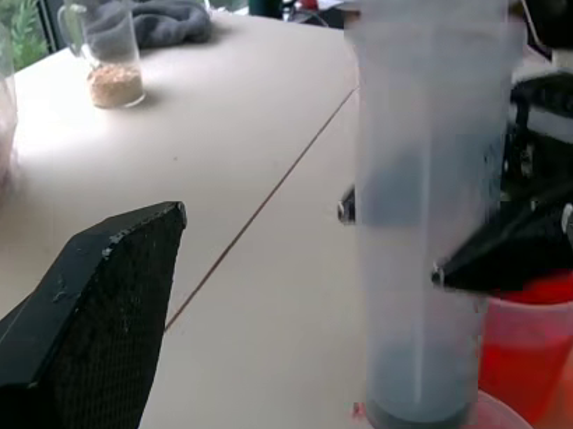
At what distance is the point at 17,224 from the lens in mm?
428

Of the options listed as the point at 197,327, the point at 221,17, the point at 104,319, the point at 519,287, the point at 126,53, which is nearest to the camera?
the point at 104,319

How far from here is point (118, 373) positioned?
2.96 inches

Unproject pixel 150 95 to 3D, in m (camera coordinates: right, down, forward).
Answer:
(-0.148, -0.130, 0.604)

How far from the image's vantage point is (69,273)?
73 mm

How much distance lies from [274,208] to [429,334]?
298mm

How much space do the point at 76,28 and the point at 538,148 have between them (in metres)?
0.519

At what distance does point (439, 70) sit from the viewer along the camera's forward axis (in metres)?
0.129

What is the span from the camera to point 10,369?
0.061 m

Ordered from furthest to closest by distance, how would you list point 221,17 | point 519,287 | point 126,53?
point 221,17
point 126,53
point 519,287

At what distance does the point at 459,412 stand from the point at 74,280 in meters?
0.147

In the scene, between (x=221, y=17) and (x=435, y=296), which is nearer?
(x=435, y=296)

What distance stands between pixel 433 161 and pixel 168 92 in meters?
0.518

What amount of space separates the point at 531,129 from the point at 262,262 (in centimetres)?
25.8

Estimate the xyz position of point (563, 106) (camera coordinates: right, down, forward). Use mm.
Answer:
(84, -33, 160)

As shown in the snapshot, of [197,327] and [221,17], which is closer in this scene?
[197,327]

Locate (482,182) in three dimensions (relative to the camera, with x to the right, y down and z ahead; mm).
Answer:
(51, -8, 141)

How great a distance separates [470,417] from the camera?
200mm

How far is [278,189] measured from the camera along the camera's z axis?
0.469m

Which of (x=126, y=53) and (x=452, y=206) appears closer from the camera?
(x=452, y=206)

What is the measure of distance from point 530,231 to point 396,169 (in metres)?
0.037

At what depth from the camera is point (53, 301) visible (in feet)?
0.224

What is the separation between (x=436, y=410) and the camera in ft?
0.572
